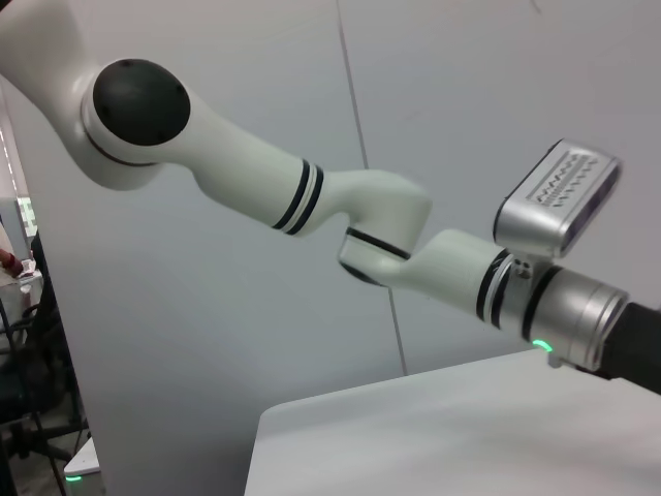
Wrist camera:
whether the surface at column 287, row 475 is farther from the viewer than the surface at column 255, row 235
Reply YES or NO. NO
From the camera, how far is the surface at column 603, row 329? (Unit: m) 0.429 metres
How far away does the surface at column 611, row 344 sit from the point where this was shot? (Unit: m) 0.435 metres
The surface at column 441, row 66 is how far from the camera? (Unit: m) 0.787 metres
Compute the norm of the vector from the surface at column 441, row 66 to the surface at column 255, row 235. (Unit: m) 0.316 metres
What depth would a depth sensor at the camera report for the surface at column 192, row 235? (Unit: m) 0.790 metres
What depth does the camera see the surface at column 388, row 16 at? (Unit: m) 0.774 metres
